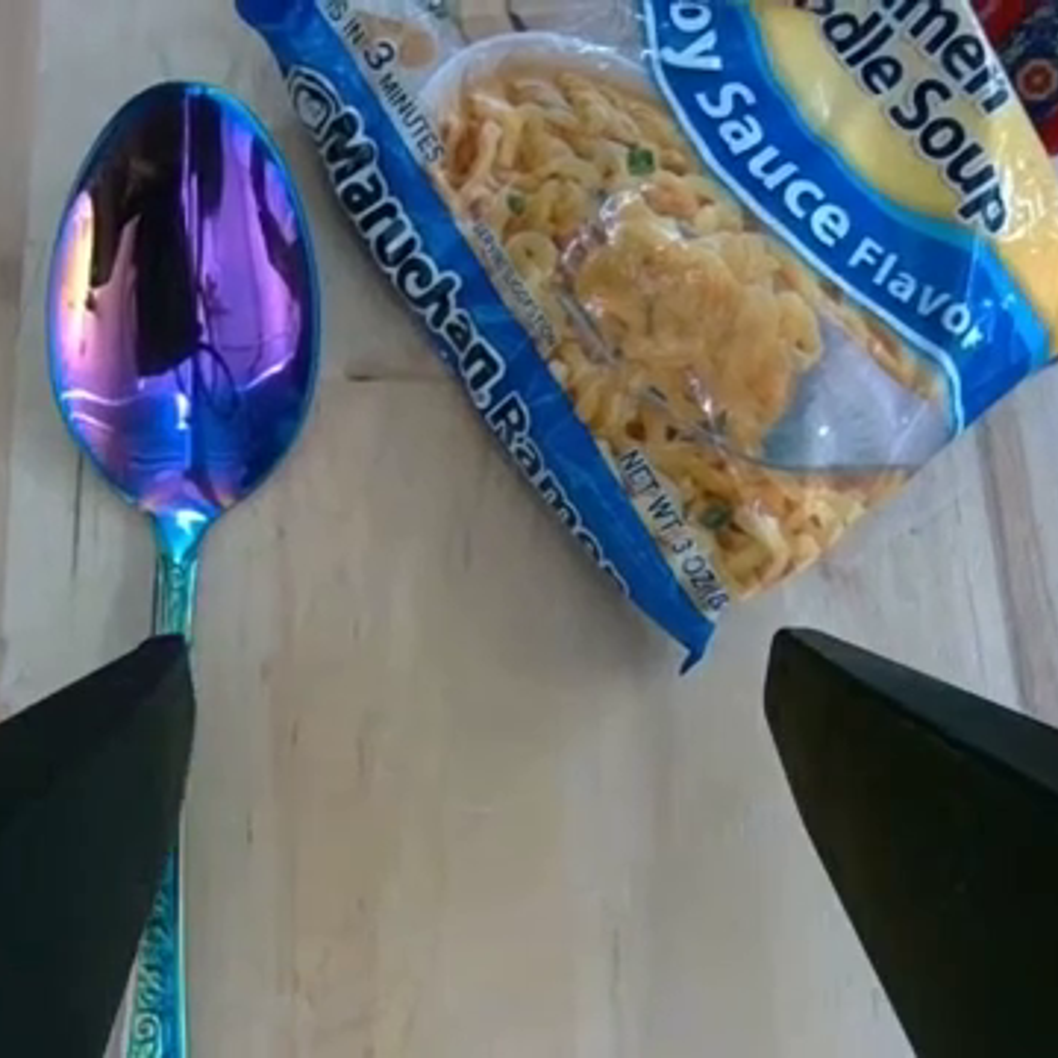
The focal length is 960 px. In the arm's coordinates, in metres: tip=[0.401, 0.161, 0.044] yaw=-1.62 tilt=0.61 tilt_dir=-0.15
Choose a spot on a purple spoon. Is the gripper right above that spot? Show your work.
Purple spoon: at (180, 280)
Spot straight below the gripper: (458, 714)
Offset right in the picture ≈ -0.044 m
Offset up in the picture ≈ 0.062 m
Picture right, in the arm's axes = (cos(yaw), sin(yaw)) = (cos(-1.62), sin(-1.62)) = (-0.049, -0.999)
Picture up, in the arm's axes = (-sin(yaw), cos(yaw)) = (0.999, -0.049)
Move = offset right × picture right + offset up × picture up = -0.044 × (-0.049, -0.999) + 0.062 × (0.999, -0.049) = (0.064, 0.041) m
Target = tip + move = (0.401, 0.161) + (0.064, 0.041) = (0.465, 0.202) m
Length of the move = √(0.064² + 0.041²) = 0.076 m
Lined up (within 0.02 m)? 0.076 ≥ 0.02, so no
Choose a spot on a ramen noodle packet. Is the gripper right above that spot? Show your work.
Ramen noodle packet: at (771, 265)
Spot straight below the gripper: (458, 714)
Offset right in the picture ≈ 0.046 m
Offset up in the picture ≈ 0.066 m
Picture right, in the arm's axes = (cos(yaw), sin(yaw)) = (cos(-1.62), sin(-1.62)) = (-0.049, -0.999)
Picture up, in the arm's axes = (-sin(yaw), cos(yaw)) = (0.999, -0.049)
Move = offset right × picture right + offset up × picture up = 0.046 × (-0.049, -0.999) + 0.066 × (0.999, -0.049) = (0.064, -0.049) m
Target = tip + move = (0.401, 0.161) + (0.064, -0.049) = (0.465, 0.112) m
Length of the move = √(0.064² + (-0.049)²) = 0.081 m
Lined up (within 0.02 m)? 0.081 ≥ 0.02, so no
